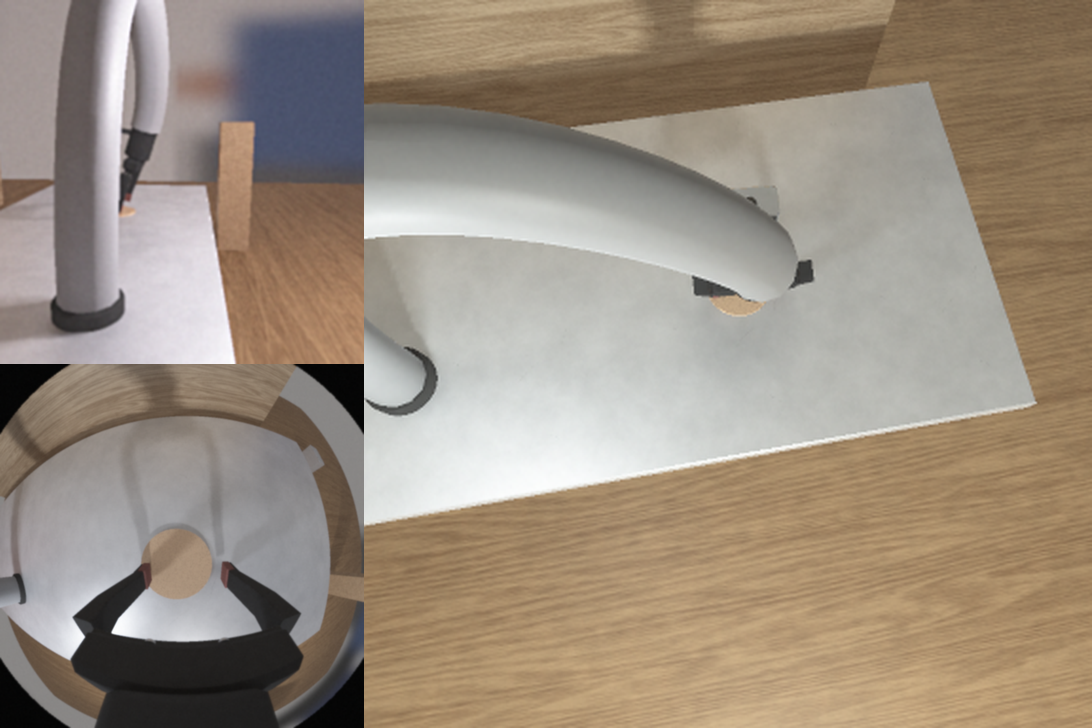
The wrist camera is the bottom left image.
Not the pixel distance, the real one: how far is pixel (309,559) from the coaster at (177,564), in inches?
About 10.1 inches.

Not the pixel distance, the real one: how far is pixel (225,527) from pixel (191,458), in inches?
About 4.9 inches.

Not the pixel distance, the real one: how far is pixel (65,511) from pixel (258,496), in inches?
About 13.3 inches.

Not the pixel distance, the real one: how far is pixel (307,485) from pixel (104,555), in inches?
About 16.9 inches.

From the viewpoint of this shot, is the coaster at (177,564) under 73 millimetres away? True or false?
false

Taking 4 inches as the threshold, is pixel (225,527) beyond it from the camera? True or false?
true

